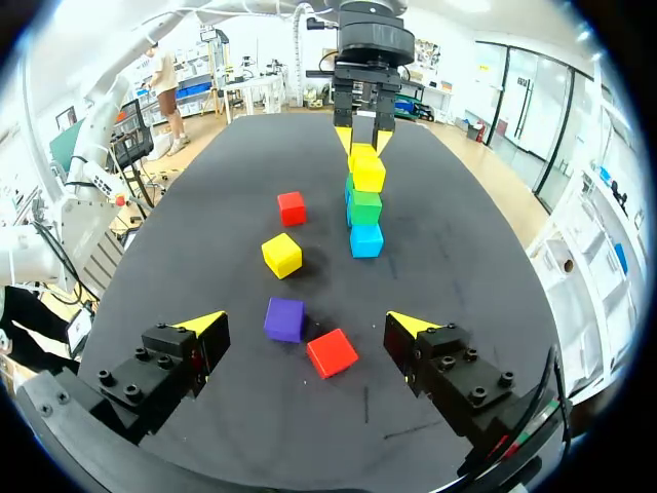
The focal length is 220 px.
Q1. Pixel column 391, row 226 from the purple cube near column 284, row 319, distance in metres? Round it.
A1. 0.20

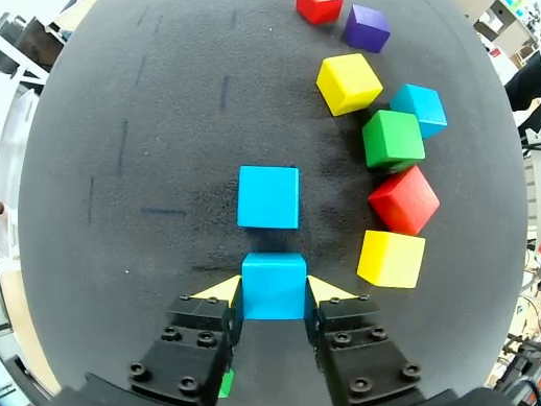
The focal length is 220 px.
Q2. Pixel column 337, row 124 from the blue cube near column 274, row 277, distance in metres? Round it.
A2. 0.11

